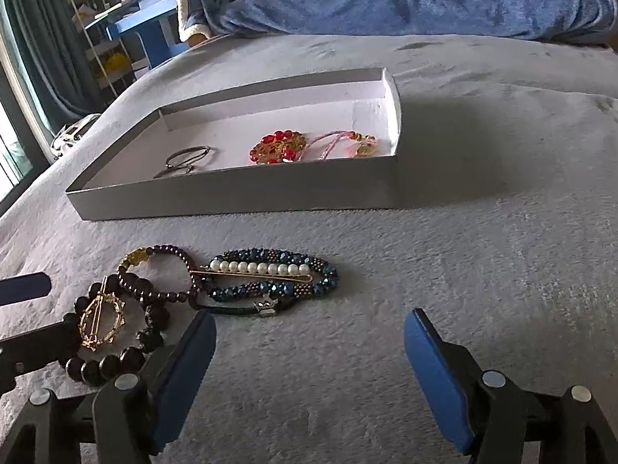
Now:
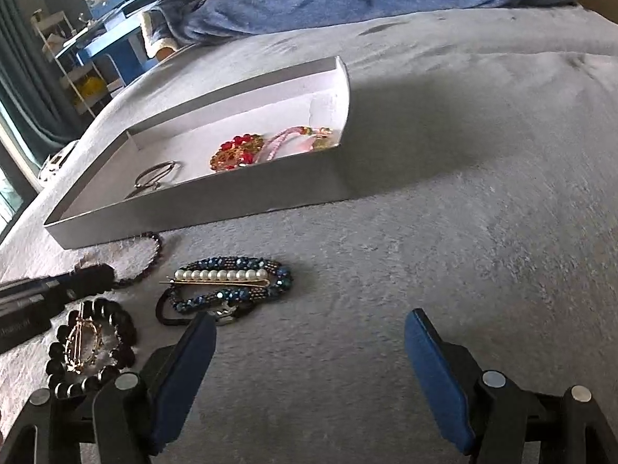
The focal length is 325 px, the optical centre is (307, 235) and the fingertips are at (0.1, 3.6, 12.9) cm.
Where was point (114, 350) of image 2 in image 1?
[141, 332]
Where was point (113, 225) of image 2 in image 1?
[139, 203]
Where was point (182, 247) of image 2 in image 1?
[217, 234]
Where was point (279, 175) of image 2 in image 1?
[325, 176]
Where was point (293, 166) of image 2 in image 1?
[341, 169]
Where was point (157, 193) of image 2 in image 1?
[192, 177]
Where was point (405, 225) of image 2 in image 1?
[447, 240]
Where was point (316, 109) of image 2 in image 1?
[359, 117]
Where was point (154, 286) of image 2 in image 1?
[187, 270]
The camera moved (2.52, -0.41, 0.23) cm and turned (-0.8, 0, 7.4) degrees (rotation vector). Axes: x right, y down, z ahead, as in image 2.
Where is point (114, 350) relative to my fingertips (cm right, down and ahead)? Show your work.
Same point in image 1: (141, 332)
Lens distortion: too large to triangulate
Depth ≈ 14.7 cm
Right of the camera ≈ -10.5 cm
Down from the camera ≈ 6.3 cm
Offset = (right, down, depth) − fingertips = (-10.5, 6.3, 14.7) − (0.1, 3.6, 12.9) = (-10.6, 2.7, 1.8) cm
Between the fingers? no
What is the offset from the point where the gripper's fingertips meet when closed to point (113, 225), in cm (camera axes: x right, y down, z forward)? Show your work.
Same point in image 1: (139, 203)
Lens distortion: too large to triangulate
Depth ≈ 22.4 cm
Right of the camera ≈ -15.3 cm
Down from the camera ≈ -0.7 cm
Offset = (right, down, depth) − fingertips = (-15.3, -0.7, 22.4) − (0.1, 3.6, 12.9) = (-15.4, -4.3, 9.5) cm
Between the fingers? no
